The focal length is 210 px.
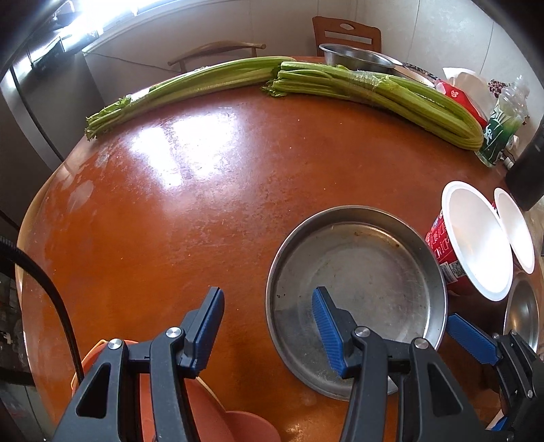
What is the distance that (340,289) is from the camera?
0.140 meters

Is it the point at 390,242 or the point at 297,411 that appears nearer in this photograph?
the point at 297,411

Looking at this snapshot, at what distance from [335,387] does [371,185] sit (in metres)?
0.179

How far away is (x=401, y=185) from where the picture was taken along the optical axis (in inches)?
7.36

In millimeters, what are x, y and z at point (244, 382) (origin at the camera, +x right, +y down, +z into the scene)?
(-17, 97, 115)

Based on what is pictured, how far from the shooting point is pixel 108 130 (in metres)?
0.266

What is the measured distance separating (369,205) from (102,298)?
261 millimetres

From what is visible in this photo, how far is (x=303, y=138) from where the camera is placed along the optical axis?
0.718ft

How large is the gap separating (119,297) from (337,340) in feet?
0.559

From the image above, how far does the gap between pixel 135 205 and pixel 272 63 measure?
1.017 ft

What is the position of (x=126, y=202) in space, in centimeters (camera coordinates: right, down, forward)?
(-15.6, -3.9, 18.6)

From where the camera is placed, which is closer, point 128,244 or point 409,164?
point 128,244

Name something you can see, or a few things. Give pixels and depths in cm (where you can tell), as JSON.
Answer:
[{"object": "round steel plate", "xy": [356, 268], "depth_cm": 14.6}, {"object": "steel basin", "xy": [356, 58]}, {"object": "orange stool", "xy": [210, 414]}]

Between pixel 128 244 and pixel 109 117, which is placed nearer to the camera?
pixel 128 244

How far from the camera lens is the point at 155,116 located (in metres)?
0.267

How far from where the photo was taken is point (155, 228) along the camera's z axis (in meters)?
0.170

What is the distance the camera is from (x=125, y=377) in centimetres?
5.1

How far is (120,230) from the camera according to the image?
17.0 centimetres
